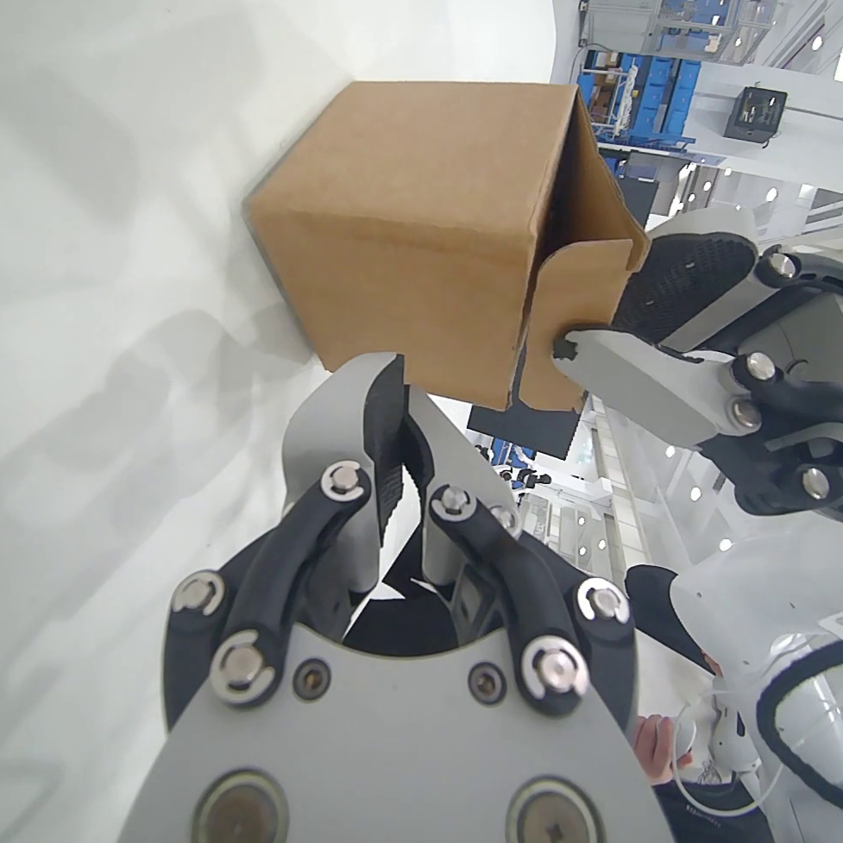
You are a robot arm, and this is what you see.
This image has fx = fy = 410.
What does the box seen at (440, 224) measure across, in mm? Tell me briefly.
About 107 mm across.
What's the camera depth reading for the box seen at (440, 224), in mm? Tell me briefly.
I'd estimate 102 mm.
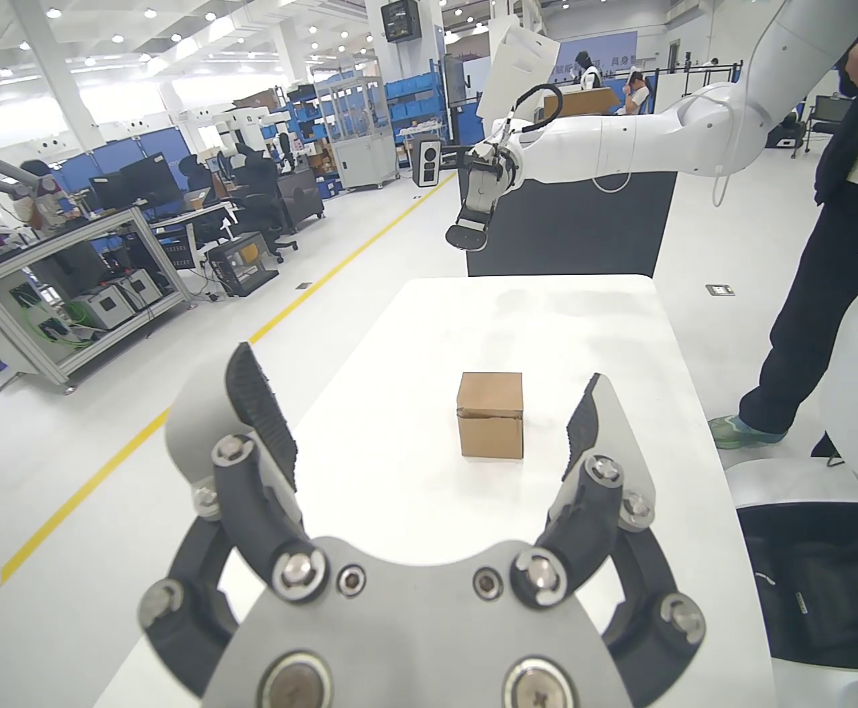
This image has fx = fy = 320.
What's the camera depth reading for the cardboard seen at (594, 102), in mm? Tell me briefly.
I'd estimate 1006 mm.
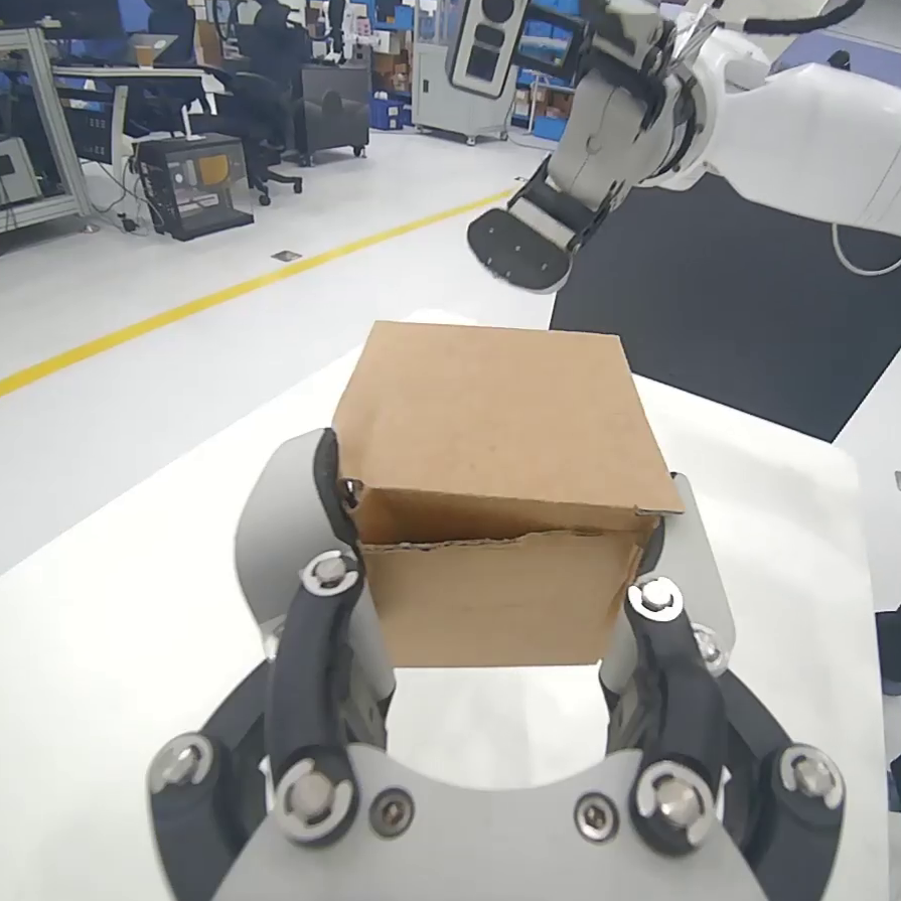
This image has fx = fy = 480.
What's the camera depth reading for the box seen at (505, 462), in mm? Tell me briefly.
I'd estimate 111 mm.
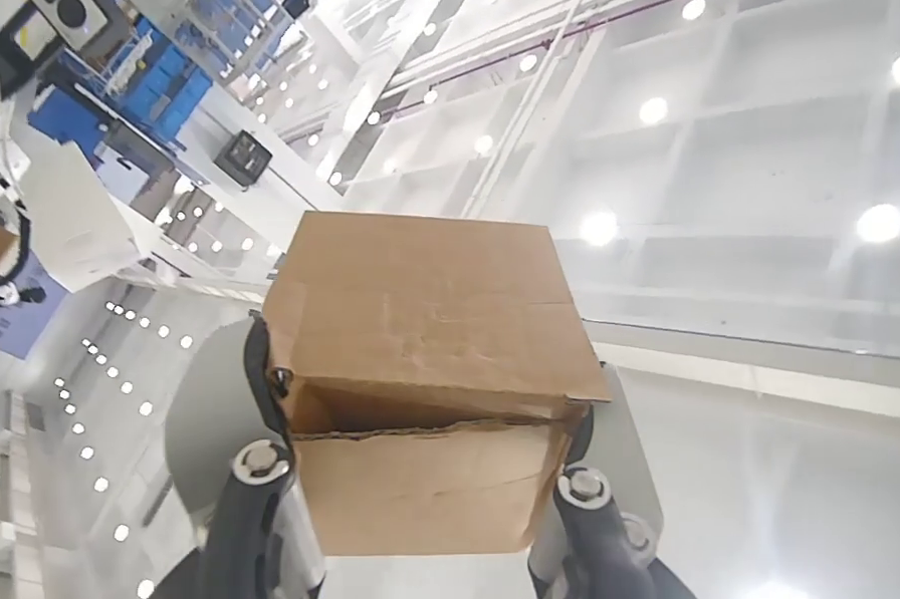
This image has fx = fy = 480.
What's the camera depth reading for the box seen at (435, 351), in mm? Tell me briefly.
I'd estimate 109 mm.
